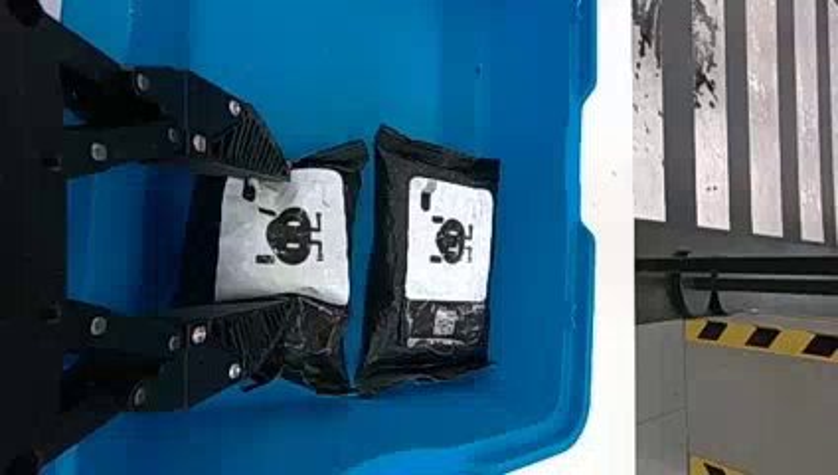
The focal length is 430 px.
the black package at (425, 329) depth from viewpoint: 230 mm.
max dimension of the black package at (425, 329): 125 mm.
